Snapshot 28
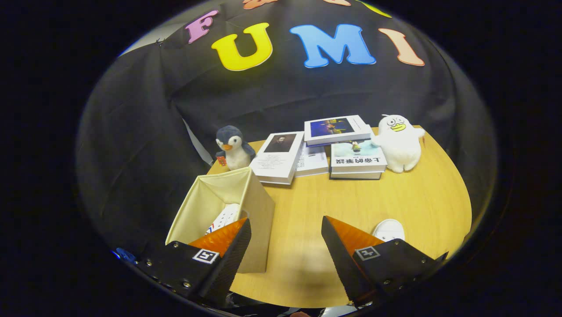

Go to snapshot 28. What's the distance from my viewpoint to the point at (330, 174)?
0.435 m
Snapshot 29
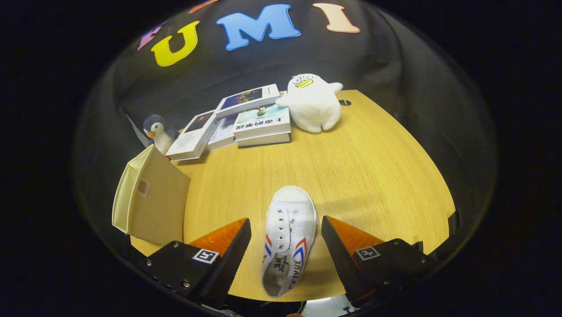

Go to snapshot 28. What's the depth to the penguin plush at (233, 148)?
0.516 m
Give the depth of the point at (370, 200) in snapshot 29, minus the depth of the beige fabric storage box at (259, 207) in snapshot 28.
-0.076 m
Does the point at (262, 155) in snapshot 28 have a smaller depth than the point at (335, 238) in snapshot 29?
no
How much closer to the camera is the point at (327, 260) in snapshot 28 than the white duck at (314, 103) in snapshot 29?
0.086 m
